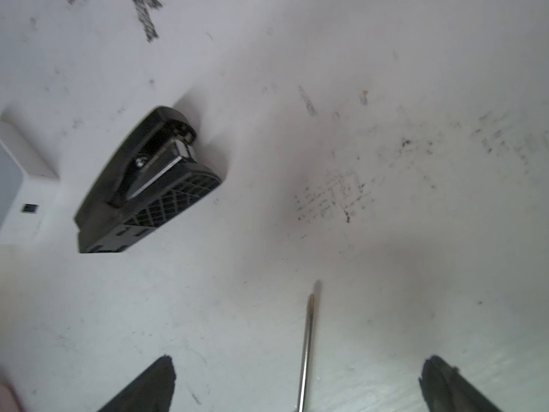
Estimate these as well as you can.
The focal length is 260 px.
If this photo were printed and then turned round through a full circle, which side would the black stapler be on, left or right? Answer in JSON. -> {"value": "left"}
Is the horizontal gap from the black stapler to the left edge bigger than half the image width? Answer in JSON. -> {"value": "no"}
